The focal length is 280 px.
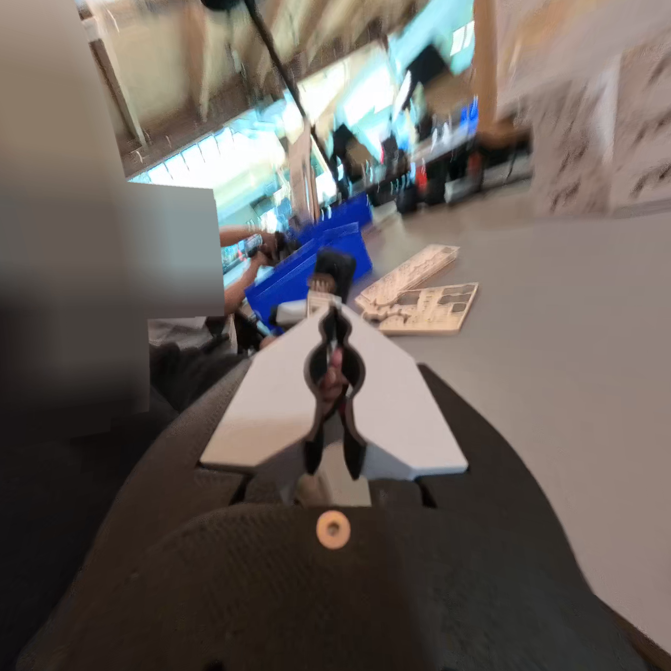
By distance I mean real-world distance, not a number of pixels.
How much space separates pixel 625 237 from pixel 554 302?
129 millimetres

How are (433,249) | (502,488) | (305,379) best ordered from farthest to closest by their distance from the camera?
(433,249)
(305,379)
(502,488)

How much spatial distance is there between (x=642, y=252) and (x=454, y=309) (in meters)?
0.185

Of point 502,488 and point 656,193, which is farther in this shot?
point 656,193

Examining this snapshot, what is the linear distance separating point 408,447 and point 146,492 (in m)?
0.058

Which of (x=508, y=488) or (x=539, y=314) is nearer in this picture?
(x=508, y=488)

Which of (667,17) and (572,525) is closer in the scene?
(572,525)

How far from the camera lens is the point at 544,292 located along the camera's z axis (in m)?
0.315

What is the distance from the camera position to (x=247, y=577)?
0.044 metres

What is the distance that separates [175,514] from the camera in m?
0.055

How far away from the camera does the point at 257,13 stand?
1385 millimetres

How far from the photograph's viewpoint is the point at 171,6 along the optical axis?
2.728m

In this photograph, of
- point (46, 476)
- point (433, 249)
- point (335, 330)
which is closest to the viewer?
point (335, 330)

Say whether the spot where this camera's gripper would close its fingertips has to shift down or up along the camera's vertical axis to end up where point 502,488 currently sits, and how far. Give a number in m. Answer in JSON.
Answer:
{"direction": "down", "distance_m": 0.047}

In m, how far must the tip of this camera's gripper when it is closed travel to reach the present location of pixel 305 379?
0.070

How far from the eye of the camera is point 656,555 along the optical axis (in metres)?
0.130

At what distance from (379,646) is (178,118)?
22.237ft

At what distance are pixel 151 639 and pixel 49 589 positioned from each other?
0.196 m

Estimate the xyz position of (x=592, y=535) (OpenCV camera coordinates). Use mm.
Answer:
(133, 103, 146)

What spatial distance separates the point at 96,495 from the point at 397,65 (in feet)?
20.948

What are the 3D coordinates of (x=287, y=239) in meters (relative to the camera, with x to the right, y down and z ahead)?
(-0.214, -0.428, 1.255)

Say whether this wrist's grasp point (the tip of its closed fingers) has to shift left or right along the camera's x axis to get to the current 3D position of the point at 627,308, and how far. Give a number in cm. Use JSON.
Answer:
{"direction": "right", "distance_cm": 25.2}

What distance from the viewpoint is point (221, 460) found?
0.065 meters

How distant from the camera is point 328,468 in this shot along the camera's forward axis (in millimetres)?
275

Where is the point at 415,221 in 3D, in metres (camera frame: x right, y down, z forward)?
(0.254, -0.363, 0.897)

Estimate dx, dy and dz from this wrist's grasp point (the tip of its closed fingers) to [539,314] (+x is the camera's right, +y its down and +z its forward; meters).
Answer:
(0.212, -0.008, 0.139)

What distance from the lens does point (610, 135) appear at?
32.8cm
